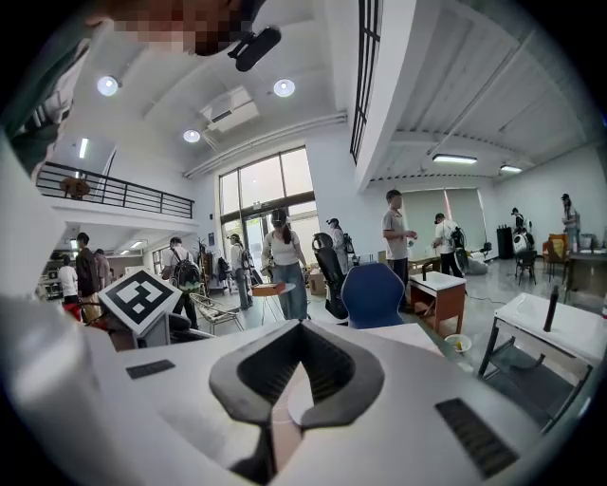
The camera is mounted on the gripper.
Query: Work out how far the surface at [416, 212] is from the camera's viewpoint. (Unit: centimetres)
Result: 316 cm
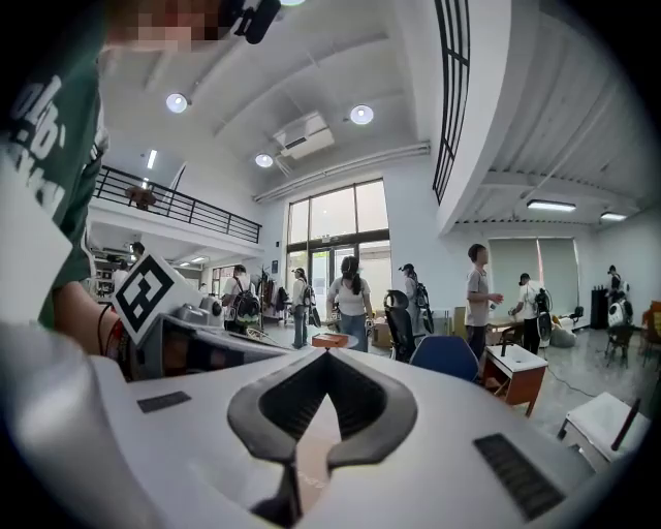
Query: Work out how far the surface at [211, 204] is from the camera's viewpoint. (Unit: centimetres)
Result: 391 cm
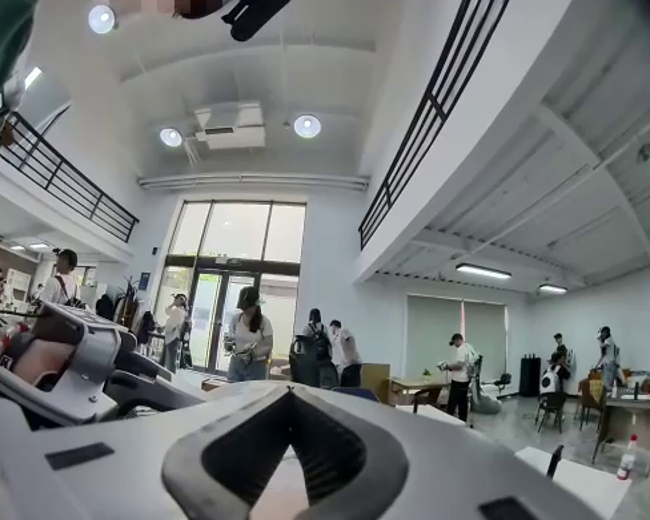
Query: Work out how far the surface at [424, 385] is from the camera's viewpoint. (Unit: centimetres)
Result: 287 cm
